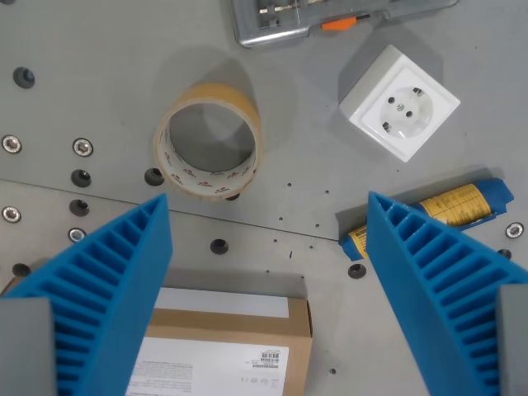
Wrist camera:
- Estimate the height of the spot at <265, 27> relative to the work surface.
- 1.7 cm
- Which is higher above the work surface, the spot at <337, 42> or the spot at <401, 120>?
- the spot at <401, 120>
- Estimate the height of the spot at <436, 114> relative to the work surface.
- 5.1 cm
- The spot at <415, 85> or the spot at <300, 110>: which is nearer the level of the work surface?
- the spot at <300, 110>
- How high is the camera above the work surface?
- 42.2 cm
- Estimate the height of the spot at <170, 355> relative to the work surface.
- 6.5 cm
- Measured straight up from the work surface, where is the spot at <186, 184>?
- 4.5 cm
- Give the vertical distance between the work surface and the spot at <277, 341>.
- 6.3 cm
